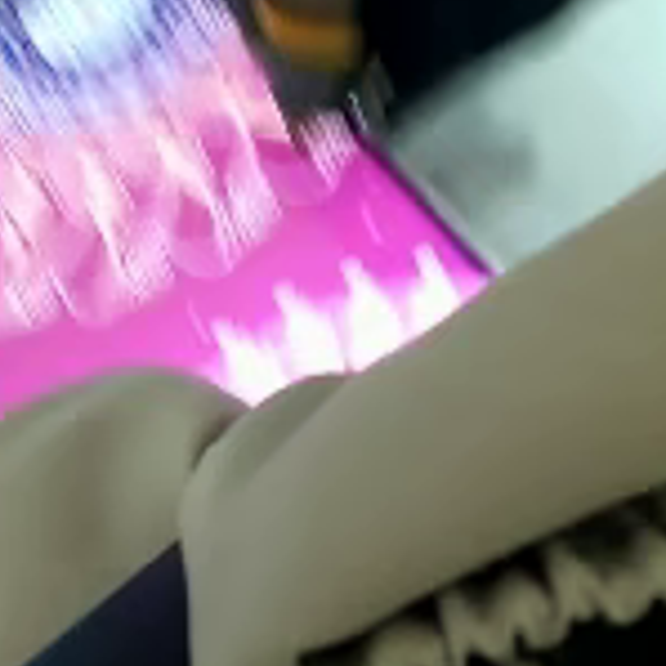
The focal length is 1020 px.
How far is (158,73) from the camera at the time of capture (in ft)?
2.31

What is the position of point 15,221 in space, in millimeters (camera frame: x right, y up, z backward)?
(-223, 79, -711)

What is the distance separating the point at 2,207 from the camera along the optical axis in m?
0.71

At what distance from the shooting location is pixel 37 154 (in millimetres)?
714

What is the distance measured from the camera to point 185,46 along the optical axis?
0.70 m

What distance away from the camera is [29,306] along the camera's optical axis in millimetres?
705

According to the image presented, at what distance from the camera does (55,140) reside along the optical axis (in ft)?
2.34

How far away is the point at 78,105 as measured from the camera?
0.71 m

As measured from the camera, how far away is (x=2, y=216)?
715mm

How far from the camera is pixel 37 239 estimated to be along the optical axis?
0.70 meters
